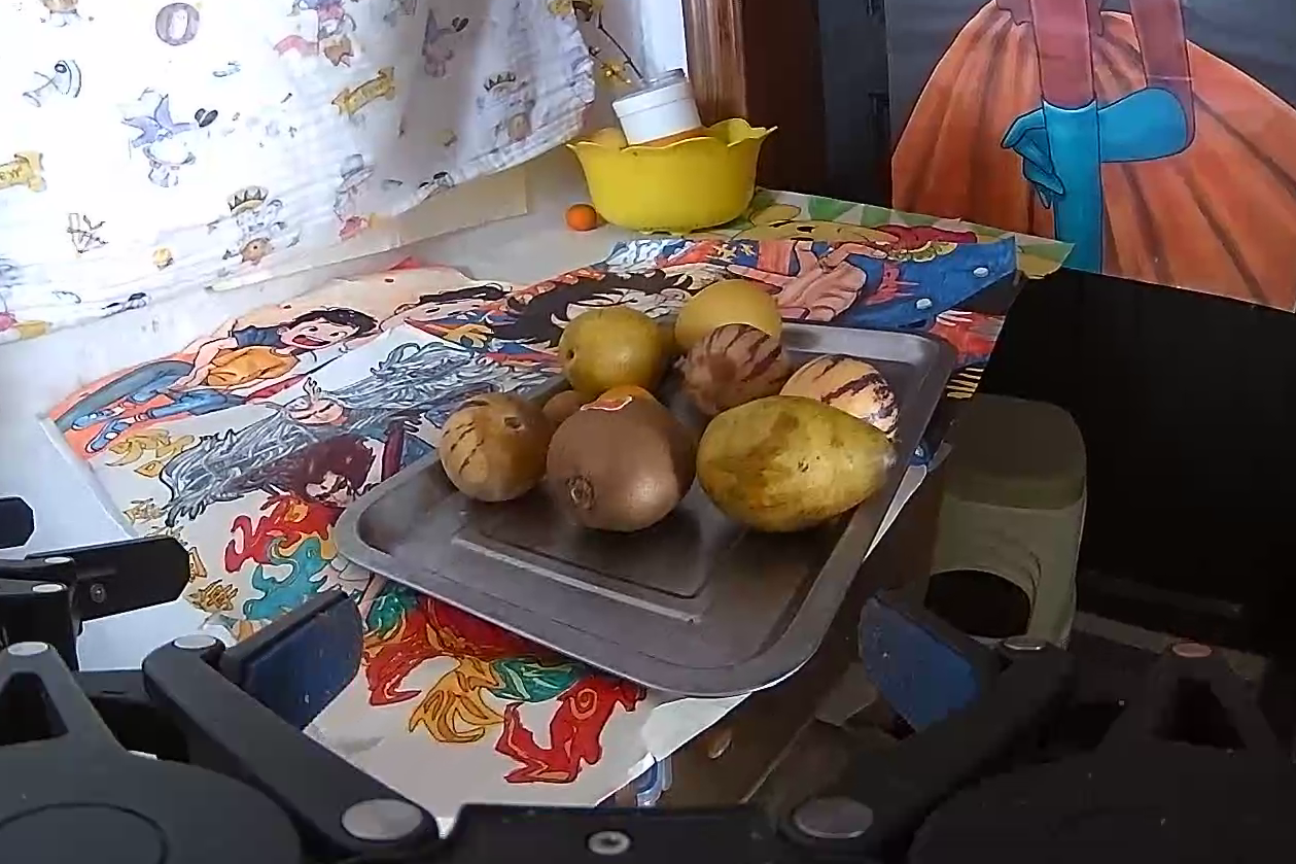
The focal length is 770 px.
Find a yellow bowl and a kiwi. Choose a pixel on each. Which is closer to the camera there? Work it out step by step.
Yellow bowl: pixel (690, 183), depth ≈ 73.1 cm
Kiwi: pixel (621, 462), depth ≈ 29.3 cm
Comparison: 29.3 < 73.1
Answer: kiwi
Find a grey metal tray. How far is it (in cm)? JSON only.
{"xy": [695, 606], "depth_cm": 26.2}
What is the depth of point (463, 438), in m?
0.33
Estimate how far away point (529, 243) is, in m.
0.80
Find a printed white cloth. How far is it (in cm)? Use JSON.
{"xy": [146, 2], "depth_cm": 42.3}
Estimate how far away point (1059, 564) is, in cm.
78.6
